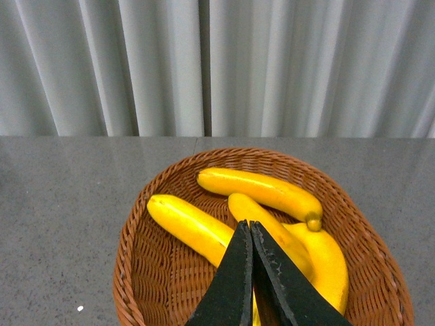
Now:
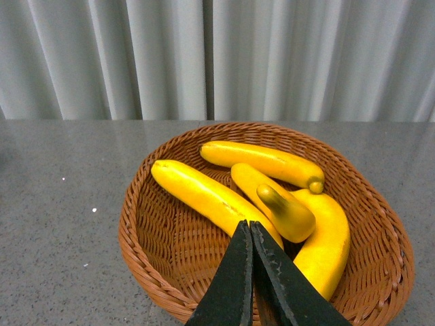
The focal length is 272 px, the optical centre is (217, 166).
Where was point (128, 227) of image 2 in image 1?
[123, 278]
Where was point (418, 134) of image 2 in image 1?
[416, 152]
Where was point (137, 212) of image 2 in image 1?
[132, 258]
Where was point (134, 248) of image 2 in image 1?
[129, 305]
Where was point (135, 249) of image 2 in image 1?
[130, 306]
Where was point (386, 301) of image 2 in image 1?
out of view
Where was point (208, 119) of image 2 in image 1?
[205, 135]
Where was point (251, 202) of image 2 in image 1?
hidden
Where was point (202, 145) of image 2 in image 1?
[199, 172]
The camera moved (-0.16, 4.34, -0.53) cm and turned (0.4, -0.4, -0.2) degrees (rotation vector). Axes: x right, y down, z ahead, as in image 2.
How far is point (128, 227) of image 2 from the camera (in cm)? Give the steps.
Match in image 1: (123, 278)
Lens distortion: small
With the camera's turn undone = (123, 278) rotated by (-0.4, 0.4, 0.2) degrees = (124, 280)
Shift in y = 280 - 227 = 53 px
Pixels from centre = 280 - 166 = 114 px
Depth = (focal length * move down - pixels from centre * move ahead) / shift = (272 * 4.34 - 114 * (-0.53)) / 53 = (1180.48 - (-60.42)) / 53 = 1240.9 / 53 = 23.4 cm
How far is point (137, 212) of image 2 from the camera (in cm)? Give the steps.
Match in image 1: (132, 258)
Lens distortion: small
With the camera's turn undone = (132, 258) rotated by (-0.4, 0.4, 0.2) degrees = (134, 260)
Shift in y = 260 - 212 = 48 px
Pixels from centre = 260 - 166 = 94 px
Depth = (focal length * move down - pixels from centre * move ahead) / shift = (272 * 4.34 - 94 * (-0.53)) / 48 = (1180.48 - (-49.82)) / 48 = 1230.3 / 48 = 25.6 cm
